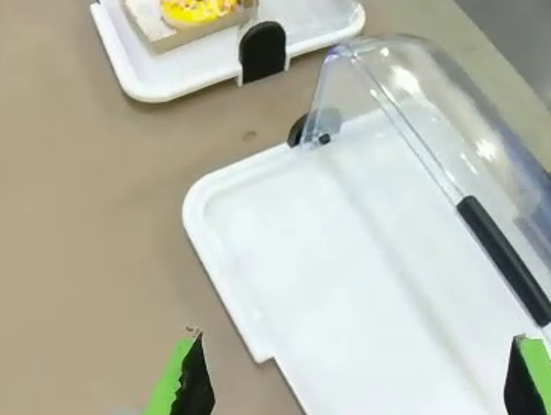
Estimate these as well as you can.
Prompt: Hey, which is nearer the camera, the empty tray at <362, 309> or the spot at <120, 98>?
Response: empty tray at <362, 309>

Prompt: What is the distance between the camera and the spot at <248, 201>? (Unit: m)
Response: 0.531

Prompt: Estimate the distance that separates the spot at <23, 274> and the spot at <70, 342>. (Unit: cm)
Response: 8.5

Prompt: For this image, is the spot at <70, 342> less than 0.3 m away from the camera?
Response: no

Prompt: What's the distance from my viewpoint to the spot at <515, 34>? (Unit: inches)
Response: 75.6

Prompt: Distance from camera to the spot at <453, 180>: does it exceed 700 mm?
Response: no

